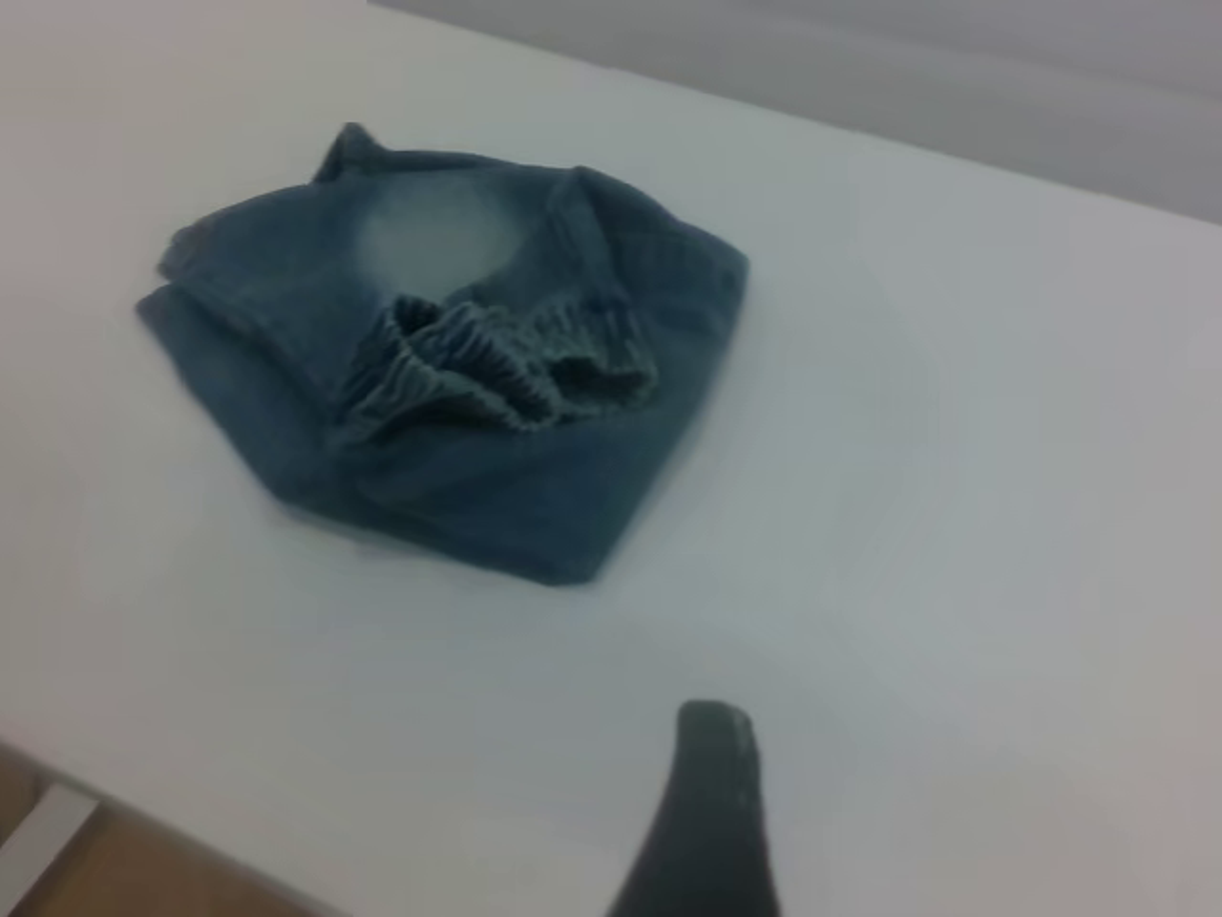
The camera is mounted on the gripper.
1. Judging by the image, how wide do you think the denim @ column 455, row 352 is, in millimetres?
Roughly 305 mm.
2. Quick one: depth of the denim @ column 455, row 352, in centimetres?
Roughly 49.5 cm.
